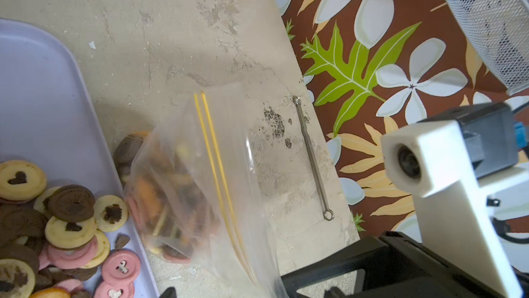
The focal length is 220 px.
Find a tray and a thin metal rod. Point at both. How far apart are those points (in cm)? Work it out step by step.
Tray: pixel (11, 85), depth ≈ 18.5 cm
Thin metal rod: pixel (328, 214), depth ≈ 44.1 cm
Offset in the image plane ≈ 37.9 cm
Depth offset = 44.1 − 18.5 = 25.6 cm
Straight-line distance = √(offset in the image plane² + depth offset²) = √(37.9² + 25.6²) = 45.7 cm
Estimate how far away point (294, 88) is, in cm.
48.0
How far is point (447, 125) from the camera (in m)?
0.10
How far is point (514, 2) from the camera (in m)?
0.31
